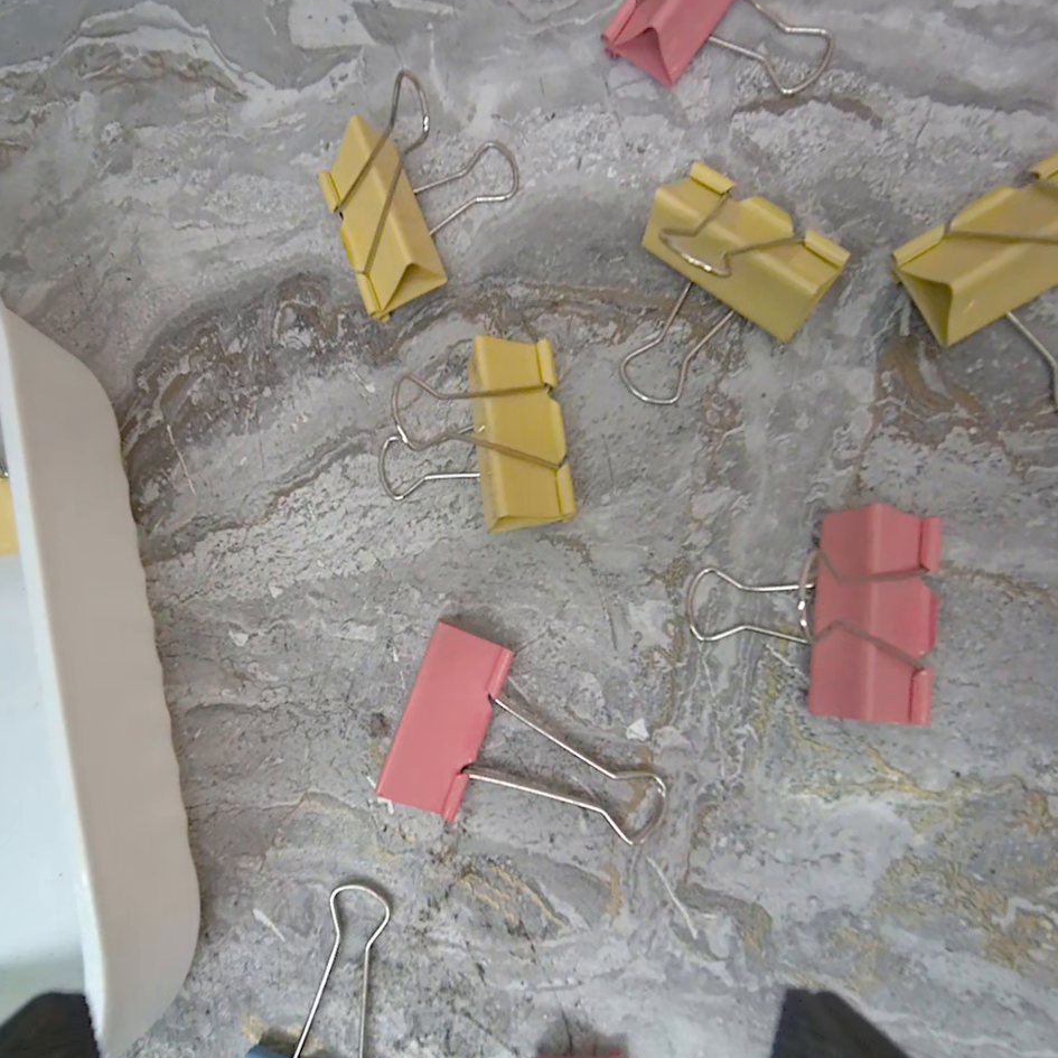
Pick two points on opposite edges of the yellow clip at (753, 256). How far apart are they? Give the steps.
Physical size ≈ 5.2 cm
Edges: (656, 194), (820, 299)
Size in the image = √((820 − 656)² + (299 − 194)²) = 195 px
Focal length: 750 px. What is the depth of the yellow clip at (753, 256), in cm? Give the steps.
Distance from the camera = focal length × physical size ÷ size in the image = 750 × 5.2 ÷ 195 = 20.0 cm
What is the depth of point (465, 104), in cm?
24.8
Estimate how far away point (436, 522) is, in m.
0.239
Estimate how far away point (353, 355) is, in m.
0.251
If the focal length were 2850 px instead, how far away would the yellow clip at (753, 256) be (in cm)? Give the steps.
Distance from the camera = focal length × physical size ÷ size in the image = 2850 × 5.2 ÷ 195 = 76.0 cm
